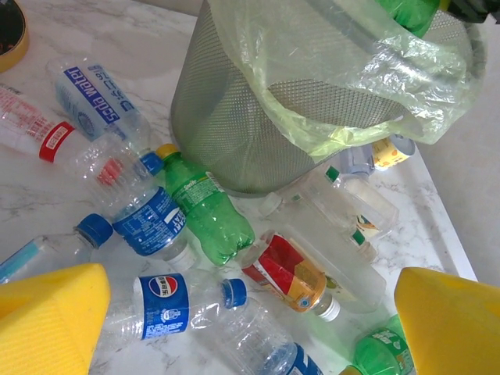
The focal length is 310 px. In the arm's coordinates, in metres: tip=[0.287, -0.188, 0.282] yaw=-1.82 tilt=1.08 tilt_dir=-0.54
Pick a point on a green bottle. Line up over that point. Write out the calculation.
Green bottle: at (223, 230)
Going straight down, the gripper lands at: (134, 322)
Gap right in the image ≈ 0.077 m
Gap up in the image ≈ 0.098 m
Image right, in the arm's axes = (cos(yaw), sin(yaw)) = (cos(-1.82), sin(-1.82)) = (-0.247, -0.969)
Image up, in the arm's axes = (-sin(yaw), cos(yaw)) = (0.969, -0.247)
Move = gap right × image right + gap up × image up = 0.077 × (-0.247, -0.969) + 0.098 × (0.969, -0.247) = (0.076, -0.099) m
Target = tip + move = (0.287, -0.188) + (0.076, -0.099) = (0.363, -0.287) m
Distance to move = √(0.076² + (-0.099)²) = 0.125 m
Already lined up (within 0.02 m)? 0.125 ≥ 0.02, so no
